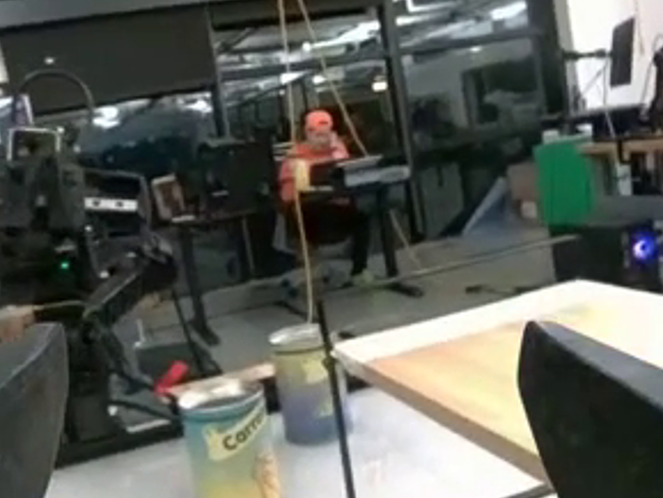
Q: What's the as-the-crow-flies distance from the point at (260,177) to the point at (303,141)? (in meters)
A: approx. 0.59m
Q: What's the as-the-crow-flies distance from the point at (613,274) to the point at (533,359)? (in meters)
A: approx. 3.92m
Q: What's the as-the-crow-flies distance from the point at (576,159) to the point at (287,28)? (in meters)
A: approx. 1.85m
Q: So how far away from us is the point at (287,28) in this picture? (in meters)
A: approx. 4.59m
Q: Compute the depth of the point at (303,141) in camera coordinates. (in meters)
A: approx. 4.38m
